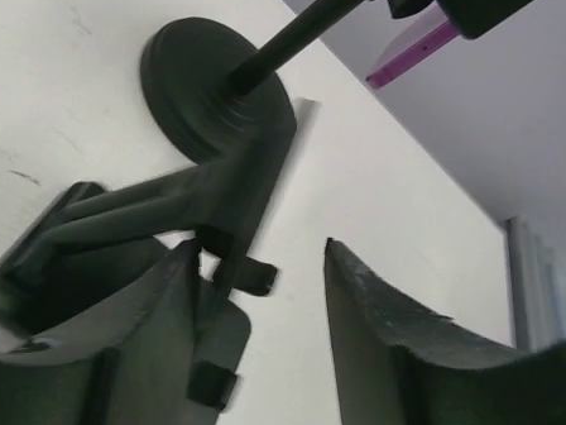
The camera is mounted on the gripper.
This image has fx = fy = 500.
| the spot at (22, 17) camera distance (cm) | 24.1 |
| depth at the spot at (204, 180) (cm) | 14.1 |
| camera depth of the spot at (17, 280) (cm) | 18.4 |
